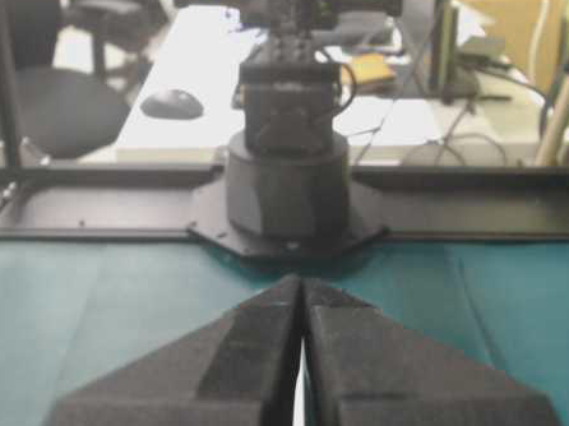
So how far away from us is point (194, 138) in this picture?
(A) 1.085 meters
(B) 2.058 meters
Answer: A
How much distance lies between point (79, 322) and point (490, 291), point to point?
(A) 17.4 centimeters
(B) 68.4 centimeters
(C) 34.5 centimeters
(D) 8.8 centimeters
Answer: C
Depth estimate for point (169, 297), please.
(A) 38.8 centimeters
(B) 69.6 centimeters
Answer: B
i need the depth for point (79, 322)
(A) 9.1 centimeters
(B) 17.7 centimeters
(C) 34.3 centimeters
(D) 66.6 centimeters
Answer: D
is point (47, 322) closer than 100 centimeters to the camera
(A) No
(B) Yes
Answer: B
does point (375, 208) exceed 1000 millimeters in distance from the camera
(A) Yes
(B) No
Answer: B
